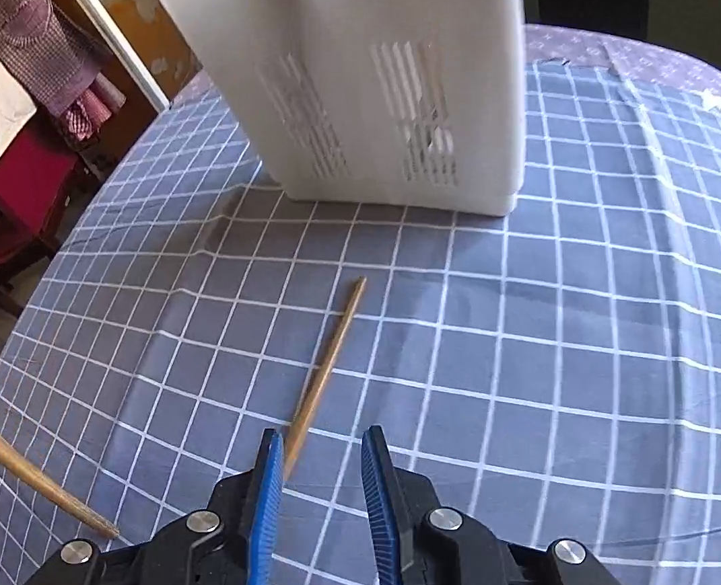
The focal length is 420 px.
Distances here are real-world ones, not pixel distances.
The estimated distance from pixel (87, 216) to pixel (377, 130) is 292 millimetres.
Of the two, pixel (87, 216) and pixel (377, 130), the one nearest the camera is pixel (377, 130).
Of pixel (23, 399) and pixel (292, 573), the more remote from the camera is pixel (23, 399).
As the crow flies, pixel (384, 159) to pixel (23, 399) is 290 millimetres.
